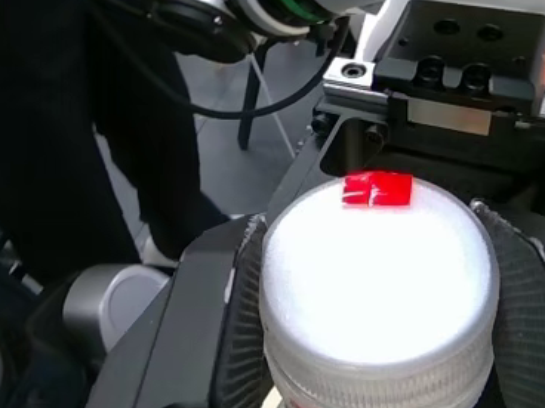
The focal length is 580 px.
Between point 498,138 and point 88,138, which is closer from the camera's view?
point 498,138

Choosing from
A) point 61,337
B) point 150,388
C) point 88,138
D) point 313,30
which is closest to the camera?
point 150,388

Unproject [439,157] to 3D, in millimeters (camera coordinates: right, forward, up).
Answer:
(40, 135, 11)

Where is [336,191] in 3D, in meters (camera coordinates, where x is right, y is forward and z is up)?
(0.010, 0.093, 0.002)

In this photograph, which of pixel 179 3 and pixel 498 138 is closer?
pixel 498 138

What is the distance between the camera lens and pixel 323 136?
0.142 m

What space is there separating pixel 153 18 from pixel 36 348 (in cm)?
22.3

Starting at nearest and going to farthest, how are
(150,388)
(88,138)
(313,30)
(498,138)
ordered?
(150,388)
(498,138)
(313,30)
(88,138)

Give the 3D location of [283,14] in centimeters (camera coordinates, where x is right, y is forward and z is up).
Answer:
(0.6, 28.6, 9.5)

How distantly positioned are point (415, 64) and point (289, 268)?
6.2cm

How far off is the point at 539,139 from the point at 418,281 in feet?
0.190

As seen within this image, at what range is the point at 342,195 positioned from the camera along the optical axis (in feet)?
0.302

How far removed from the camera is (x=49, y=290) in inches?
17.92

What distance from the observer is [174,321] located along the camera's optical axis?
0.226ft

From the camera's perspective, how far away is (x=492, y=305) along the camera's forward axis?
3.09 inches

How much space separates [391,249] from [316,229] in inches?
0.47

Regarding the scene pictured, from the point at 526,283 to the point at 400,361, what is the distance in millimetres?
20

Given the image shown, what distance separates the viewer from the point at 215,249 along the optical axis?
0.083 metres

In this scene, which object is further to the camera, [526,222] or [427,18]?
[427,18]

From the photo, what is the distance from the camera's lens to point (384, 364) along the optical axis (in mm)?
73

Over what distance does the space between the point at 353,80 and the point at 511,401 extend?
3.05 inches

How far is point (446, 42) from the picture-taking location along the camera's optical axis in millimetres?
125

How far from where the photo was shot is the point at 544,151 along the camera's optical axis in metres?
0.120
